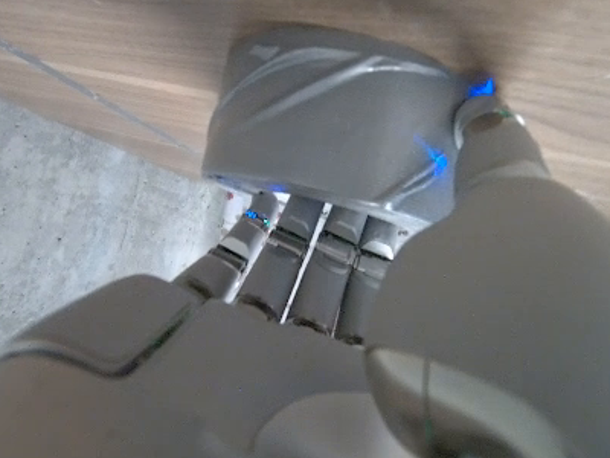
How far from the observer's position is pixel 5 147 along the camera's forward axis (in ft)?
1.454

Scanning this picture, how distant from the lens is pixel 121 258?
64.6 centimetres

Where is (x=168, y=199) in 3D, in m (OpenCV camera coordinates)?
(-0.285, -0.056, 0.734)

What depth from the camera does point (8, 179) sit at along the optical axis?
1.485 feet

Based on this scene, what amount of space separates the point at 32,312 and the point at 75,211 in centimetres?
14.8

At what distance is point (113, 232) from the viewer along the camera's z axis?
62.0 cm

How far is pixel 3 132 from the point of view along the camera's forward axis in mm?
438

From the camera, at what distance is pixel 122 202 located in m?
0.626

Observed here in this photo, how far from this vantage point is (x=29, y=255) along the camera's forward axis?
49.6 centimetres

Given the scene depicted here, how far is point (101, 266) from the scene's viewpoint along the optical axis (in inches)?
24.07

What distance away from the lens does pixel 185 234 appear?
0.809 metres

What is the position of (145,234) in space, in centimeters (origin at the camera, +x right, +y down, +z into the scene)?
(-31.4, 1.1, 69.1)

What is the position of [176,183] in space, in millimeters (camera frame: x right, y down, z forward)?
(-273, -87, 745)
